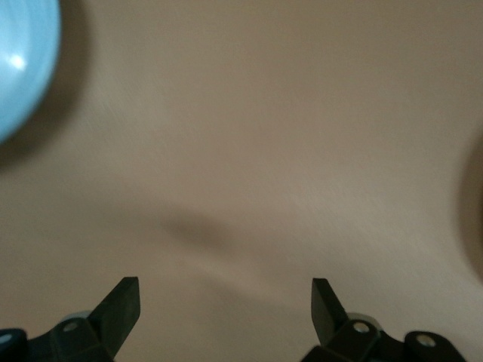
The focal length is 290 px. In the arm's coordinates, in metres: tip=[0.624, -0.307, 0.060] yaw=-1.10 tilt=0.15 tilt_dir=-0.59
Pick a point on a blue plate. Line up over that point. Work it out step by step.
Blue plate: at (29, 22)
Spot straight below the gripper: (220, 262)
Error right in the image ≈ -0.125 m
Error up in the image ≈ 0.173 m
Image right, in the arm's axes = (cos(yaw), sin(yaw)) = (cos(-1.10), sin(-1.10)) = (0.454, -0.891)
Image up, in the arm's axes = (-sin(yaw), cos(yaw)) = (0.891, 0.454)
Move = error right × image right + error up × image up = -0.125 × (0.454, -0.891) + 0.173 × (0.891, 0.454) = (0.097, 0.190) m
Target = tip + move = (0.624, -0.307) + (0.097, 0.190) = (0.721, -0.117) m
Distance to move = √(0.097² + 0.190²) = 0.213 m
Lined up before moving (within 0.02 m)? 0.213 ≥ 0.02, so no
